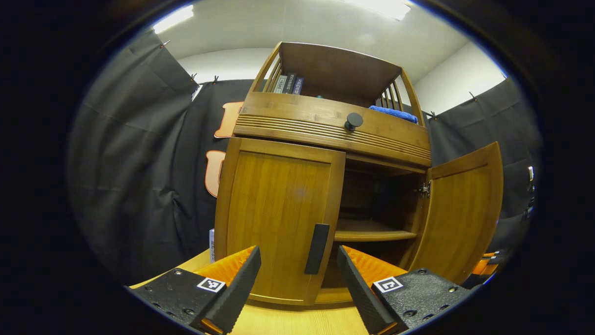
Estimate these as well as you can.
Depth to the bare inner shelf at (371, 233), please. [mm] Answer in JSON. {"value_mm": 369}
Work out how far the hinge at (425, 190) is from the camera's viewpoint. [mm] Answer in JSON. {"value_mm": 339}
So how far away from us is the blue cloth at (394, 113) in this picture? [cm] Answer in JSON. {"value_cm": 40.8}
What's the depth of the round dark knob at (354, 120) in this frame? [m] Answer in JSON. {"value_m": 0.326}
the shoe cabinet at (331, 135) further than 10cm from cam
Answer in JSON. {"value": true}
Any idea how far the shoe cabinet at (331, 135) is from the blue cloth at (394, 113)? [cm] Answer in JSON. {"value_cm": 26.0}
